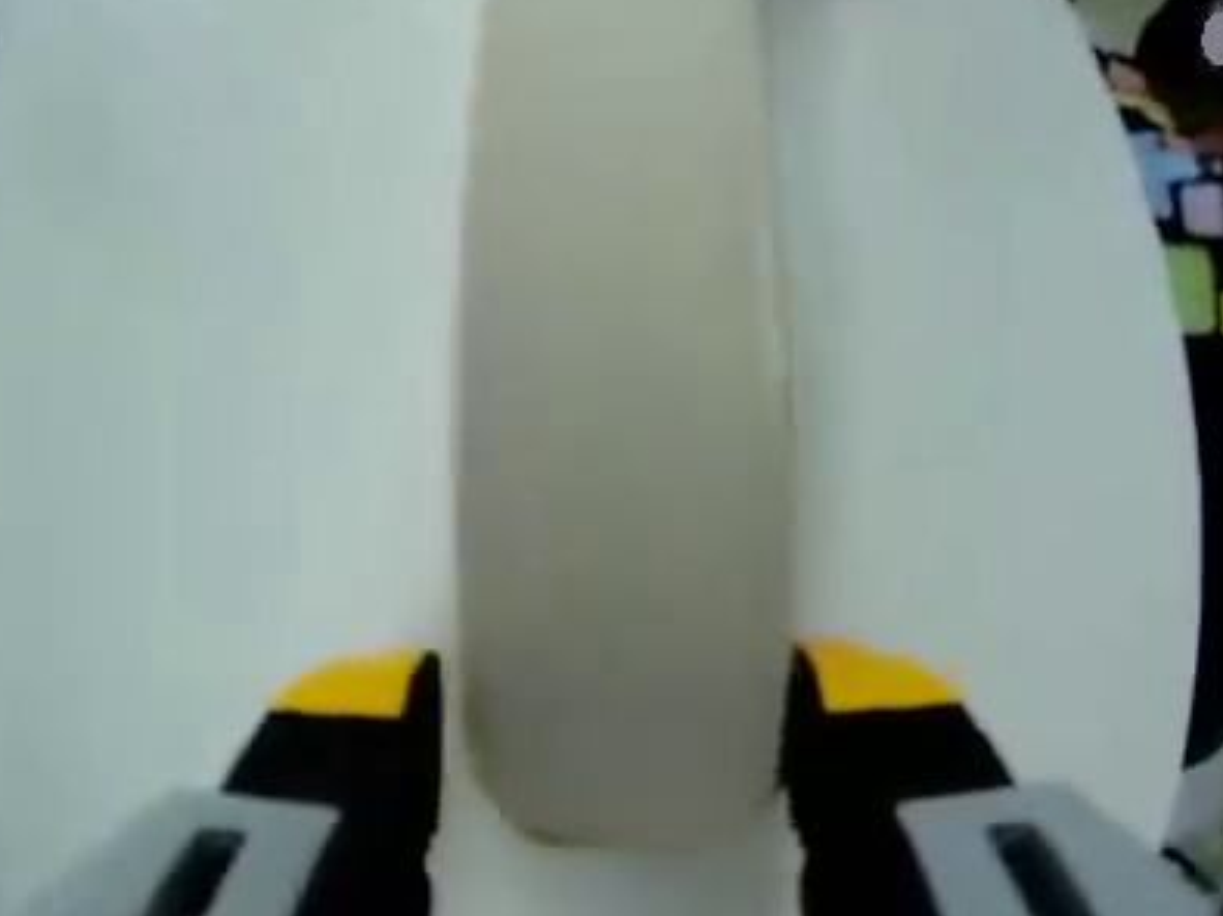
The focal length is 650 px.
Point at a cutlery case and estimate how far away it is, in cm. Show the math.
Pixel: (625, 299)
Edge pixels: (457, 322), (777, 322)
Apparent size = 777 - 457 = 320 px
Actual size ≈ 5.6 cm
Depth = focal length * actual size / apparent size = 650 * 5.6 / 320 = 11.4 cm
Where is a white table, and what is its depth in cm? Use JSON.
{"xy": [135, 408], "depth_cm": 14.3}
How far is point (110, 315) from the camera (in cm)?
15.0
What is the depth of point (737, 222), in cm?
10.8
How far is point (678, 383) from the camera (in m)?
0.105
